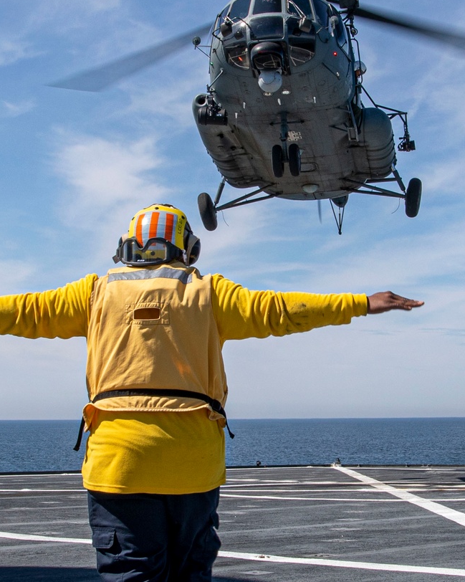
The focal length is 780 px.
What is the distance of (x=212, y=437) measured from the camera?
3.60m

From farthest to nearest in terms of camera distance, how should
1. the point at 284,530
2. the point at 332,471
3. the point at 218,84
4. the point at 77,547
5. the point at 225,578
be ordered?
the point at 332,471 > the point at 218,84 > the point at 284,530 > the point at 77,547 > the point at 225,578

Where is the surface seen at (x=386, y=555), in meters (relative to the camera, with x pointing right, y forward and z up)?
(1.46, 7.42, -2.51)

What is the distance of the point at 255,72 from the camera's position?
15206 mm

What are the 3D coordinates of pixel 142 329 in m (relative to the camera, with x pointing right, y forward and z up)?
(-0.41, 3.58, -0.18)

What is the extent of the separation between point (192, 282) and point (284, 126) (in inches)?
520

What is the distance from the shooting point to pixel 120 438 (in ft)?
11.4

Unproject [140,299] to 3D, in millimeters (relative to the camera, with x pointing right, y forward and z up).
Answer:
(-431, 3620, -42)

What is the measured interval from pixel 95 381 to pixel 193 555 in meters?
0.92

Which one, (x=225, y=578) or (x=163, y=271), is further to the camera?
(x=225, y=578)

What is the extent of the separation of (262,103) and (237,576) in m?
11.5

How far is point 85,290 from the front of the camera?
12.4 ft

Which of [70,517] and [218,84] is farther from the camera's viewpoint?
[218,84]

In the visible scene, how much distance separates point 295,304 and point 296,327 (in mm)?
105

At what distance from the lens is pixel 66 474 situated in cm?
2195

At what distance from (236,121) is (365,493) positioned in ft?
26.2

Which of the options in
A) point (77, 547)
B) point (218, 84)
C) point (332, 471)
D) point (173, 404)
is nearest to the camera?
point (173, 404)

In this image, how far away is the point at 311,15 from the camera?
15.4 metres

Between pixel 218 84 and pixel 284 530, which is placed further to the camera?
pixel 218 84

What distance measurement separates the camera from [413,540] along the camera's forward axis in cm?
847

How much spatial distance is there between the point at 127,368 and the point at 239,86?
42.6ft

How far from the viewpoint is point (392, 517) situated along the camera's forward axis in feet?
34.9

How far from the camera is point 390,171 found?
18.9 metres
